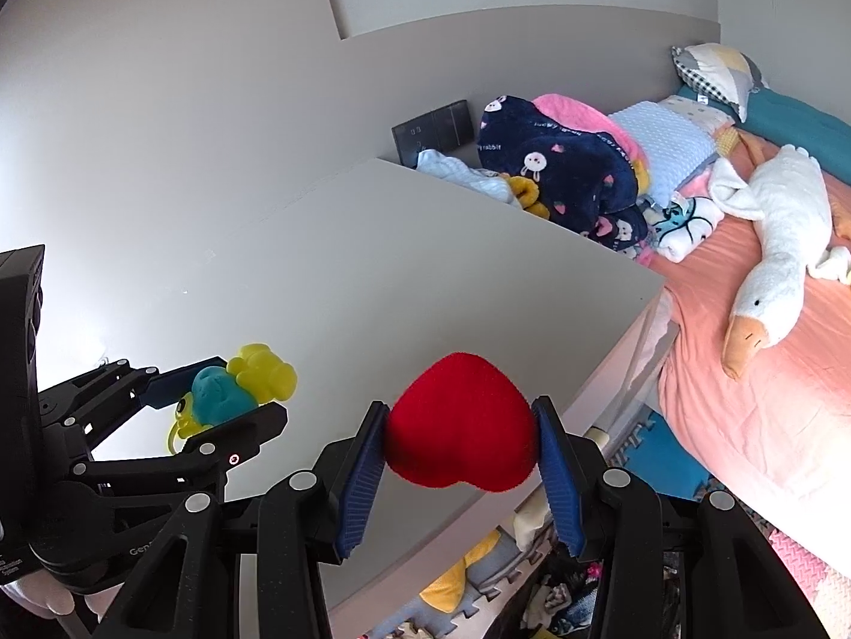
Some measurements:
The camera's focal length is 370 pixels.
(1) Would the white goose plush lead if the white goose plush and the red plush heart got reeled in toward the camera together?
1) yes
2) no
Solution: 2
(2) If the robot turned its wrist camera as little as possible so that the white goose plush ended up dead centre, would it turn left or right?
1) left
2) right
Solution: 2
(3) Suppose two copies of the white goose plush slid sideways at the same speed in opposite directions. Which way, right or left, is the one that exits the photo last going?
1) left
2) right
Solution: 1
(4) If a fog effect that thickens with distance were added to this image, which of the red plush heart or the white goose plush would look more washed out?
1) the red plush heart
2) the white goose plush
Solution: 2
